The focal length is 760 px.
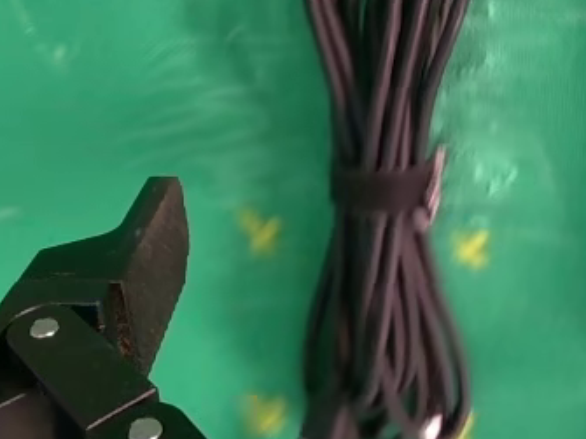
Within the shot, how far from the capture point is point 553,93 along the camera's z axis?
0.20 m

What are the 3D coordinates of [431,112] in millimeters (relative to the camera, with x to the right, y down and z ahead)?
(37, -29, 201)

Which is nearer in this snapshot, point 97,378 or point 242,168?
point 97,378

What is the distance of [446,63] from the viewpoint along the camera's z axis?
204 millimetres

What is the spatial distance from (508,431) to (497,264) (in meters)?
0.05

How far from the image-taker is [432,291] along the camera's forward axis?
21.7 centimetres

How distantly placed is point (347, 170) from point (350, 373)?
0.06m

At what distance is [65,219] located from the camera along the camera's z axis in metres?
0.23

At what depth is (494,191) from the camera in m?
0.21

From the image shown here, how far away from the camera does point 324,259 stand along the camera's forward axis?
0.736ft

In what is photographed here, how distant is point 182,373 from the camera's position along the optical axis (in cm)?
24.0

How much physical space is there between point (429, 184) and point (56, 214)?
0.11 meters

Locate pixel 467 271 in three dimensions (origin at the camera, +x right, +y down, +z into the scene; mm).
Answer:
(51, 15, 220)

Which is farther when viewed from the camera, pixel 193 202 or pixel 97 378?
pixel 193 202

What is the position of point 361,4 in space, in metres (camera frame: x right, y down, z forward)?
(0.018, -0.056, 0.194)

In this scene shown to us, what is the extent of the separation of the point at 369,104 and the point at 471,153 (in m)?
0.04

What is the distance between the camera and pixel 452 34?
19.3cm

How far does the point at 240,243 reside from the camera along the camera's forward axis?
0.23 metres

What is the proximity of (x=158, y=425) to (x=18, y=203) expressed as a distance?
157mm

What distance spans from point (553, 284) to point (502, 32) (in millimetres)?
75

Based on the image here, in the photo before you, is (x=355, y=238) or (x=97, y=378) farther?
(x=355, y=238)
